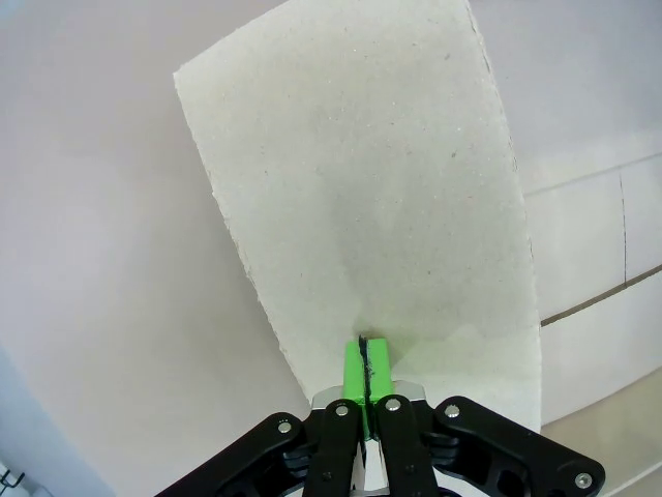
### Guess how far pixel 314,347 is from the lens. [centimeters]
Roughly 16.1 centimeters from the viewpoint.

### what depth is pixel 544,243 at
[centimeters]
I'd say 21.9 centimeters.

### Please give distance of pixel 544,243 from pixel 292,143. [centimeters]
It comes to 18.2 centimeters.

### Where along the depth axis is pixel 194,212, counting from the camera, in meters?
0.227 meters or so.

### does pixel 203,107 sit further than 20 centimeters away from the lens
no

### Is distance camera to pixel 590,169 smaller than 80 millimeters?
no

